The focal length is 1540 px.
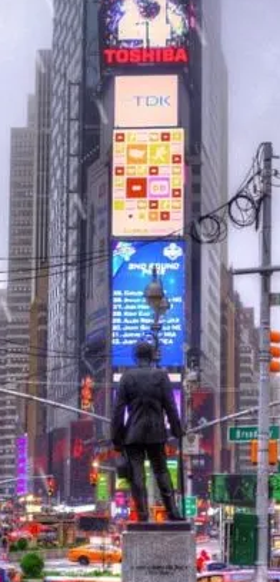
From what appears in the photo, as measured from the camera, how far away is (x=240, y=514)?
3218 cm

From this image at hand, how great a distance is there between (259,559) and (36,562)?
82.1ft

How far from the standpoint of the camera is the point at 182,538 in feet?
60.8

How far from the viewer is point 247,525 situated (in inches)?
1208

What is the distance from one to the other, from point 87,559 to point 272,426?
138 feet

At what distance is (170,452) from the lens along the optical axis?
67.7m

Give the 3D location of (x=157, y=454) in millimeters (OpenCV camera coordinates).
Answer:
(221, 2018, 19105)

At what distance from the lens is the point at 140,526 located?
61.7 ft

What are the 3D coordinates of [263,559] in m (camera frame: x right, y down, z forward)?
(2.39, 5.20, 29.90)

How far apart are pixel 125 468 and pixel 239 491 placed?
29.4 meters

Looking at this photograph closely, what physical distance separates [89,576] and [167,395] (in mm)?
23041

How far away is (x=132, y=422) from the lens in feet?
62.9

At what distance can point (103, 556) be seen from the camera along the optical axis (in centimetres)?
6969

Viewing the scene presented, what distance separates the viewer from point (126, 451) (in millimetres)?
19309

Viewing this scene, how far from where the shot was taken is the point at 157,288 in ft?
115

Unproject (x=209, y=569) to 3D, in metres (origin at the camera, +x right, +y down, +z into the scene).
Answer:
(2.36, 9.47, 52.47)
